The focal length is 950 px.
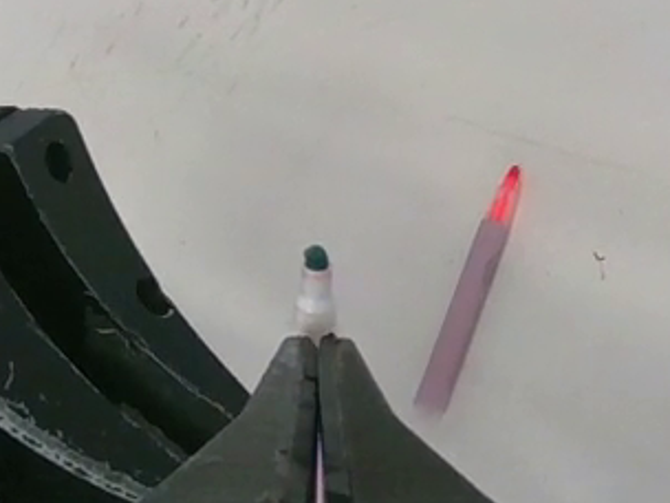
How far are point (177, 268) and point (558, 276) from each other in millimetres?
175

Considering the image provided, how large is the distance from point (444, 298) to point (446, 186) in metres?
0.048

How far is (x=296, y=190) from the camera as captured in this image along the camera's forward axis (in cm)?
42.0

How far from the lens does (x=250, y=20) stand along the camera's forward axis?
0.471 meters

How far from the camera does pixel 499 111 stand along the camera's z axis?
0.388m

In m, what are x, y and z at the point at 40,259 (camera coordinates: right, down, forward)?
(-0.056, 0.001, 0.180)

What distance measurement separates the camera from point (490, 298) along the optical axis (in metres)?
0.359

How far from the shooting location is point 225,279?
1.375 ft

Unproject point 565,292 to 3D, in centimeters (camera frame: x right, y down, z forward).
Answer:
(8.4, 1.5, 34.8)

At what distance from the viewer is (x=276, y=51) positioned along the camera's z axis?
0.455 meters

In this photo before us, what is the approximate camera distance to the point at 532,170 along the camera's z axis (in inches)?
14.63

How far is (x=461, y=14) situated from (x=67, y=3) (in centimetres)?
25.0

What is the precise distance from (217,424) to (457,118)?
24.2 centimetres

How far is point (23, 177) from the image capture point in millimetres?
174

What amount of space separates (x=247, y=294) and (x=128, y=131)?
0.413 ft

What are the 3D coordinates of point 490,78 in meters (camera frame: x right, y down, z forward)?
(0.065, -0.072, 0.396)

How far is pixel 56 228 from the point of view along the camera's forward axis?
0.581 ft

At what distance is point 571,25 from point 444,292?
12.2 centimetres
